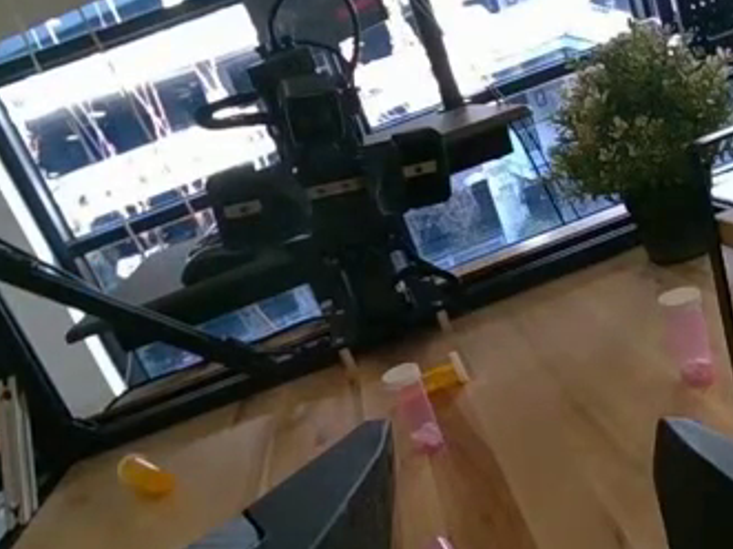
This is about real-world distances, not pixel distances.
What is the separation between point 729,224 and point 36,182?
3988 mm

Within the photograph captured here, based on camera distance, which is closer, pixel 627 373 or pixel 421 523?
pixel 421 523

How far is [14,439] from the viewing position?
0.731 m

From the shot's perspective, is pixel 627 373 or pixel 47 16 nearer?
pixel 627 373

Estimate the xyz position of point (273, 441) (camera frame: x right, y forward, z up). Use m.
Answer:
(-0.079, 0.640, -0.148)

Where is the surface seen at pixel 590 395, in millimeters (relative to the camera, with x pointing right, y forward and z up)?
(161, 496, -87)

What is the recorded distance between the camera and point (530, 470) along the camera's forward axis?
1.436ft

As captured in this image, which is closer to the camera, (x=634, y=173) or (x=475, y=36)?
(x=634, y=173)

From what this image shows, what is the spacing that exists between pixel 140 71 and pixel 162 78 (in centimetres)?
10.5

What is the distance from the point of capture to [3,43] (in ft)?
12.239

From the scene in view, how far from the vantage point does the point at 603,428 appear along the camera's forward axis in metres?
0.448

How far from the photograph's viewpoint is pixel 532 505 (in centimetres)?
40.2

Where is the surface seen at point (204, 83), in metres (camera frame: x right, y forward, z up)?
(-0.779, 3.775, 0.940)

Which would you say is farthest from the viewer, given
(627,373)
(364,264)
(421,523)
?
(364,264)

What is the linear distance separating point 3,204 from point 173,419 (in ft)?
10.675

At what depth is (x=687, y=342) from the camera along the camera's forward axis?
1.529 feet

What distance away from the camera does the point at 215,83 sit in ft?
12.418

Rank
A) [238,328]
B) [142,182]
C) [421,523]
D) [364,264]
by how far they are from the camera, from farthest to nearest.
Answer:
[142,182] → [238,328] → [364,264] → [421,523]

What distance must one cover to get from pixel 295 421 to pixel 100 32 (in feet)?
11.563

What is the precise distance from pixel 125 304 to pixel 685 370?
1.799ft

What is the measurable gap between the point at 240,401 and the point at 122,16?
133.78 inches

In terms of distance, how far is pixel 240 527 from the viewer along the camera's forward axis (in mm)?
71

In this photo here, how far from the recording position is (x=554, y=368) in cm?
55.6
